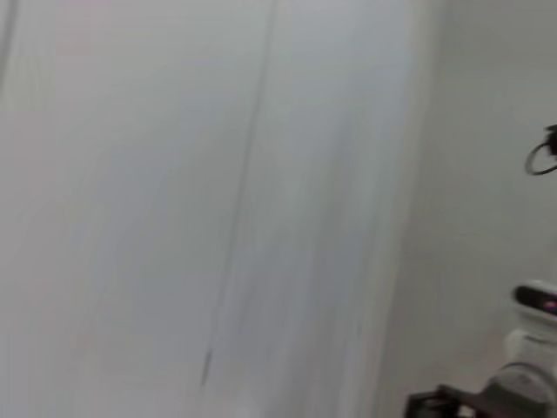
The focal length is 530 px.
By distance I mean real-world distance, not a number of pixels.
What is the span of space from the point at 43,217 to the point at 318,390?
863 millimetres

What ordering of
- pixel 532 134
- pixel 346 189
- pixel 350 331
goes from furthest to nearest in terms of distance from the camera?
pixel 532 134 > pixel 350 331 > pixel 346 189

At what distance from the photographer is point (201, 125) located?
0.608 metres

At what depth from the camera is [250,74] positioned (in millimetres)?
688

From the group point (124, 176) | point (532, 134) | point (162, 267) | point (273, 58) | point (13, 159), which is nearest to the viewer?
point (13, 159)

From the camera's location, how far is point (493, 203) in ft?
4.973

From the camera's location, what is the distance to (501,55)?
5.135 ft

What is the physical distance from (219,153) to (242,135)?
5.5cm

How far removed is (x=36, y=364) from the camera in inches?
17.88

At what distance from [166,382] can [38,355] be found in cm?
20.7

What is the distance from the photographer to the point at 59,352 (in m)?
0.474

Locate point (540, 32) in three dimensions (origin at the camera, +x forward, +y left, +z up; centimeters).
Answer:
(152.2, -76.2, 50.9)

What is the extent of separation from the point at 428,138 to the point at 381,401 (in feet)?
2.645

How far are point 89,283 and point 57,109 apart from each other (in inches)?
6.35

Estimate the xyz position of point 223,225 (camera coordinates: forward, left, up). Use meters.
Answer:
(0.686, 0.064, -0.018)

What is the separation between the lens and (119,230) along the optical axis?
51.5 cm

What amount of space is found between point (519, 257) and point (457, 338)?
0.928 ft

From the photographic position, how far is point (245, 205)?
0.732 m

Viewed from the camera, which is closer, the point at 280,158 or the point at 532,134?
the point at 280,158

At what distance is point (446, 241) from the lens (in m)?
1.567

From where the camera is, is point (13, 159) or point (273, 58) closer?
point (13, 159)

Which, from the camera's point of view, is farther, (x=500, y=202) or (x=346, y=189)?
(x=500, y=202)

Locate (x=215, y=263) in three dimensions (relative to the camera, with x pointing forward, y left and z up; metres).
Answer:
(0.683, 0.074, -0.067)
